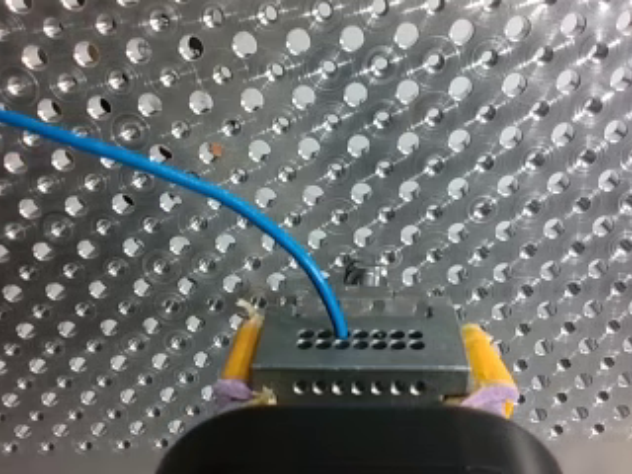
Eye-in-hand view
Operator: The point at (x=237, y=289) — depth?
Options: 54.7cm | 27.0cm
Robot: 27.0cm
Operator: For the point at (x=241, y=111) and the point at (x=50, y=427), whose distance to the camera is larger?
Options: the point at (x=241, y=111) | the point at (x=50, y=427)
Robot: the point at (x=50, y=427)
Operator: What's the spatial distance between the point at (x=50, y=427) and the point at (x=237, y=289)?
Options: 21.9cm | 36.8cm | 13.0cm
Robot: 13.0cm
